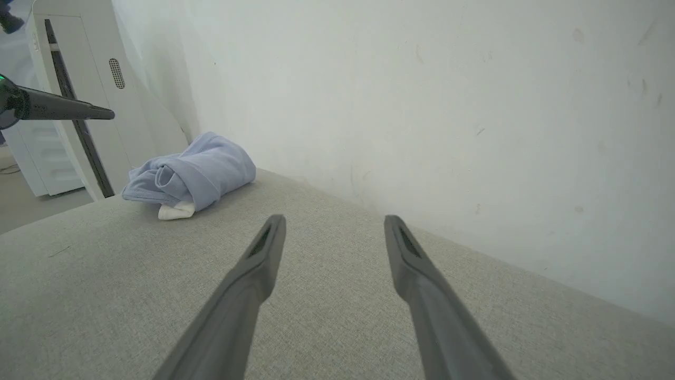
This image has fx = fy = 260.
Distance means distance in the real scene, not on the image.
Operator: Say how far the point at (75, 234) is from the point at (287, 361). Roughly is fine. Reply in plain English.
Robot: It comes to 341 millimetres.
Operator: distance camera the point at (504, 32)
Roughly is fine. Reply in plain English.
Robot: Approximately 336 millimetres.
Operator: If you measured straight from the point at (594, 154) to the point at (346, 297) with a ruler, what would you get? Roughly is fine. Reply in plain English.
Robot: approx 361 millimetres
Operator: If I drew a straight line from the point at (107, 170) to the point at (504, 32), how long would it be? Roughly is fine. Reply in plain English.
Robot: Somewhere around 1086 millimetres.
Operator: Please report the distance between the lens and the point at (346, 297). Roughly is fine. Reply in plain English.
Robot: Maybe 232 millimetres.
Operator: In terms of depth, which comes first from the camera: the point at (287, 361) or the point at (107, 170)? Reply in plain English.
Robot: The closer one is the point at (287, 361).
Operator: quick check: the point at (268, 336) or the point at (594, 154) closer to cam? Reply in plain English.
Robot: The point at (268, 336) is nearer.
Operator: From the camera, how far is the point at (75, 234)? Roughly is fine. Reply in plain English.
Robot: Somewhere near 323 millimetres.
